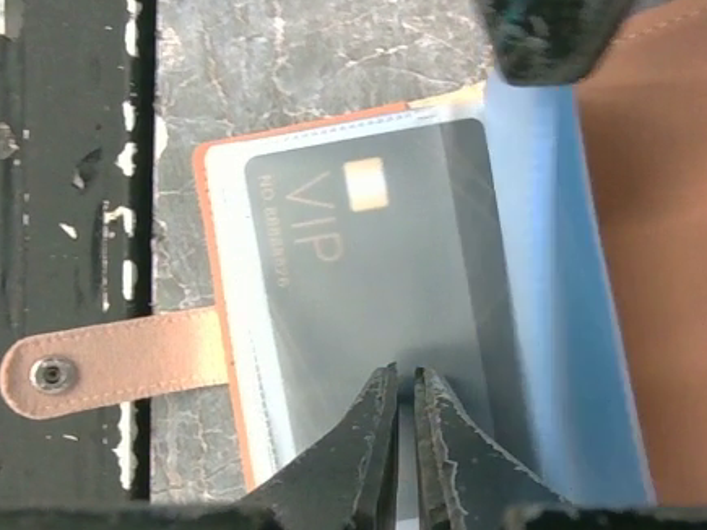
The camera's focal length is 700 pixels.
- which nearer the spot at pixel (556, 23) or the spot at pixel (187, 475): the spot at pixel (556, 23)
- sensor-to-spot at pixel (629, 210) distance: 12.6 cm
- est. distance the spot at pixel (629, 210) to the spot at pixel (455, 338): 4.3 cm
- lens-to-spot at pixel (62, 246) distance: 21.5 cm
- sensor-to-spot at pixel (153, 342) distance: 19.4 cm
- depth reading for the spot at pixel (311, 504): 7.7 cm
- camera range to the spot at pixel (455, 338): 14.4 cm
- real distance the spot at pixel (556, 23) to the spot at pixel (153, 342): 14.5 cm
